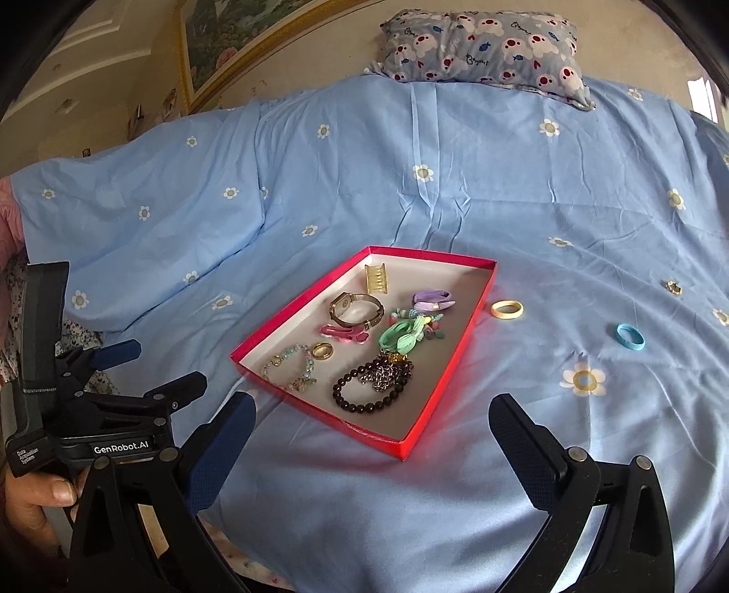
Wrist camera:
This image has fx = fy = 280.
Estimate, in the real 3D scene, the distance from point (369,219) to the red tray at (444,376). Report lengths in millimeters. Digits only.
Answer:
499
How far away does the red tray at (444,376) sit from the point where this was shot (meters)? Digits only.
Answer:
0.211
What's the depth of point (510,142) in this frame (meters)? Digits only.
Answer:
0.474
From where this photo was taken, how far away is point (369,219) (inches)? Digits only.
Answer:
24.7
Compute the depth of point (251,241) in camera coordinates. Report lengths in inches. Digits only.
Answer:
31.4
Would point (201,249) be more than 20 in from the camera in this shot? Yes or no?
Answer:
yes
